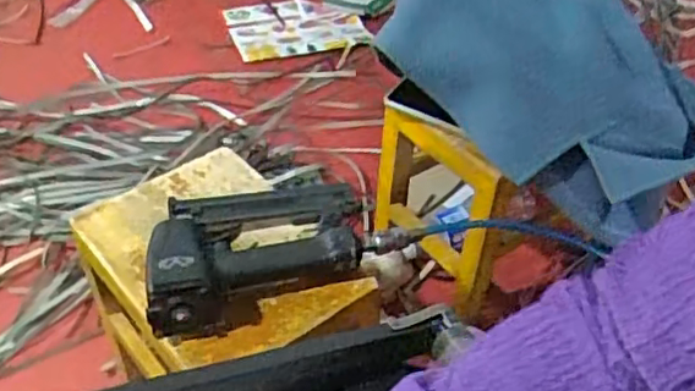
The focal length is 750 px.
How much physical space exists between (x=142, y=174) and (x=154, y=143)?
0.309 ft

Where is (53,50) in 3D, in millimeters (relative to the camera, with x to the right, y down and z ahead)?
(-577, -284, 1460)

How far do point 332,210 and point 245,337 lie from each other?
159 mm

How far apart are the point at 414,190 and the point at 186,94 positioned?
0.498 metres

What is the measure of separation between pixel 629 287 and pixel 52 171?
102.9 centimetres

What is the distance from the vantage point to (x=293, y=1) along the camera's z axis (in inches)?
64.55

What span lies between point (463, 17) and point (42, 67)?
0.888m

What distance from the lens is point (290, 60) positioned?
147.3 centimetres

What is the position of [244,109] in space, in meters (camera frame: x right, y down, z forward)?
(-0.185, -0.154, 1.331)

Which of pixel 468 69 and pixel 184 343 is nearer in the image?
pixel 184 343

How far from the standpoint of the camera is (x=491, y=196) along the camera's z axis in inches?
33.10

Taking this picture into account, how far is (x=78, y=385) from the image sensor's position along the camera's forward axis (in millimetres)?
963

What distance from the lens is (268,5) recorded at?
1609 millimetres

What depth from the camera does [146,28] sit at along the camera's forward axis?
1.553 metres

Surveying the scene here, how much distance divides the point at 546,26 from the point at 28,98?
95.3 cm

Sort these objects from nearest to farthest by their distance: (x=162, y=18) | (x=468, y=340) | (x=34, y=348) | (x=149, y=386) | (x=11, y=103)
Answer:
(x=149, y=386) < (x=468, y=340) < (x=34, y=348) < (x=11, y=103) < (x=162, y=18)

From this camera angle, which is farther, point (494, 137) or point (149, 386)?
point (494, 137)

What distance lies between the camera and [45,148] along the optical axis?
1227 mm

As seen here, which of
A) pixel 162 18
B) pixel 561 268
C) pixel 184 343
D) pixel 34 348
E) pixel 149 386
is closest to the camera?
pixel 149 386

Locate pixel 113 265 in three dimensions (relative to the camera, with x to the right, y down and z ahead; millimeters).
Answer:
(-226, 68, 720)

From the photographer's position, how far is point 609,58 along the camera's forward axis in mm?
822

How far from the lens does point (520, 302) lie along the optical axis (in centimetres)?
106.7

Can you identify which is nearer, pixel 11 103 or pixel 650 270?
pixel 650 270
